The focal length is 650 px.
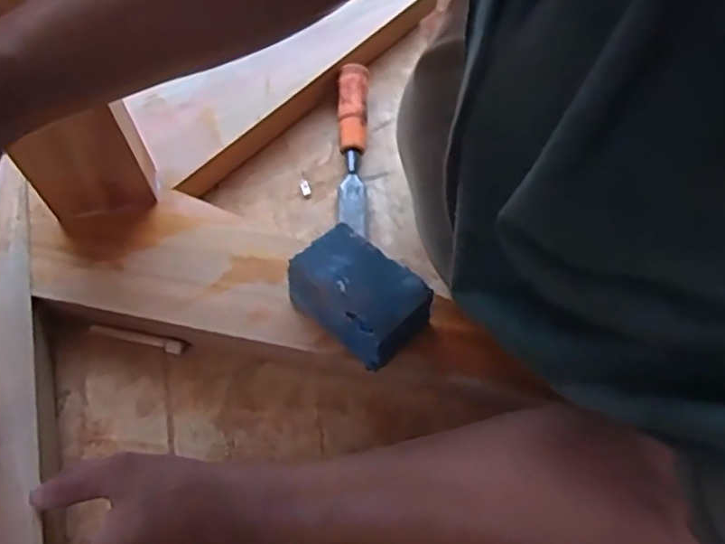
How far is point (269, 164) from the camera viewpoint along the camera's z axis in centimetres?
56.3

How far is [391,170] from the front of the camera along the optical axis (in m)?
0.567

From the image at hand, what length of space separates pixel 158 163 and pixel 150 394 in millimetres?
182

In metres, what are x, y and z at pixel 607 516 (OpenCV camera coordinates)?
(0.116, 0.116, 0.308)

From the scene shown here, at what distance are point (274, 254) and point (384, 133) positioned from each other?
0.567 feet

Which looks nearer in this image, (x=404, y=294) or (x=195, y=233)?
(x=404, y=294)

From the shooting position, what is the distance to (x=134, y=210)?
19.71 inches

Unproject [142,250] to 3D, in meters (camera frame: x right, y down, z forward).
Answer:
(-0.164, -0.016, 0.480)

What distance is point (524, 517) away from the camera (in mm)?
334

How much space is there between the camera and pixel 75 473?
38.4 centimetres

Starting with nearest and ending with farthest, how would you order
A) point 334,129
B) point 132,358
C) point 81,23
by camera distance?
point 81,23
point 132,358
point 334,129

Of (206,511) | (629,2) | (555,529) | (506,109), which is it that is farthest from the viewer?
(206,511)

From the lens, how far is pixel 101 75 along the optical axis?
311 mm

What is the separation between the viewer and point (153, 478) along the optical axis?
1.259 feet

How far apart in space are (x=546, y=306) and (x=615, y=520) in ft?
0.382

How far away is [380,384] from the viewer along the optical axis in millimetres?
468

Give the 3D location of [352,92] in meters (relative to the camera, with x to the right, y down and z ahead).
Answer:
(-0.009, -0.157, 0.569)

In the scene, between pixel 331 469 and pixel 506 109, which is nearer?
pixel 506 109

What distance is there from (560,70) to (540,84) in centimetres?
1.1

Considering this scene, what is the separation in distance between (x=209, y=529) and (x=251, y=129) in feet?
1.037

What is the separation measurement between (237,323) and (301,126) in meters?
0.210

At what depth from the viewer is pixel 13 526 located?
39.0 cm

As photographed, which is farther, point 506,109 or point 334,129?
point 334,129
